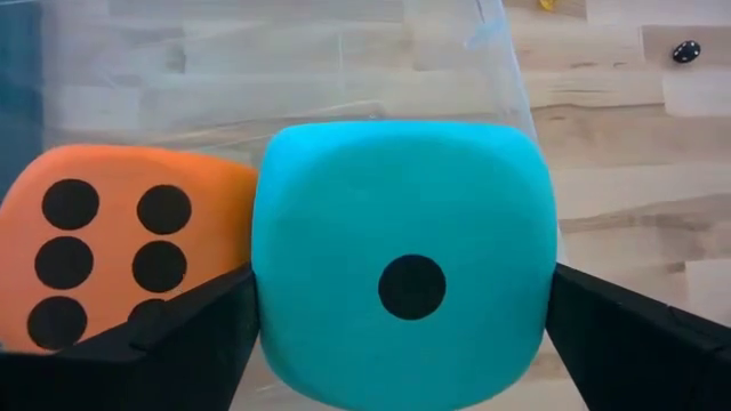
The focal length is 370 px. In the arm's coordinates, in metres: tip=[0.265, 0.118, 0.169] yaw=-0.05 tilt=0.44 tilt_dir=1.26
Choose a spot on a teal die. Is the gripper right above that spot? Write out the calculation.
Teal die: pixel (404, 228)
Spot straight below the gripper: (402, 273)
Offset right in the picture ≈ -0.004 m
Offset up in the picture ≈ 0.013 m
Picture right, in the arm's axes = (cos(yaw), sin(yaw)) = (cos(-0.05), sin(-0.05)) = (0.999, -0.050)
Picture up, in the arm's axes = (-sin(yaw), cos(yaw)) = (0.050, 0.999)
Move = offset right × picture right + offset up × picture up = -0.004 × (0.999, -0.050) + 0.013 × (0.050, 0.999) = (-0.003, 0.013) m
New position = tip + move = (0.265, 0.118) + (-0.003, 0.013) = (0.262, 0.131) m
Length of the move = √((-0.003)² + 0.013²) = 0.013 m
Lined up (within 0.02 m)? 0.013 < 0.02, so yes
